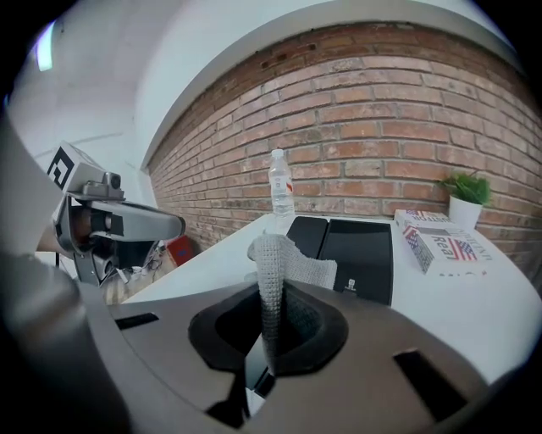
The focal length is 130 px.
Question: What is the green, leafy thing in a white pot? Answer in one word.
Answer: plant

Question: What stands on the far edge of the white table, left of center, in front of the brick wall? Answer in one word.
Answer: bottle

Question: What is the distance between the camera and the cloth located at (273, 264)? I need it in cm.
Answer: ~8.5 cm

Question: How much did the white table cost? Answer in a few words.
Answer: Can't tell from the photo

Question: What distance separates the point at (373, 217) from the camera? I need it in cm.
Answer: ~35.0 cm

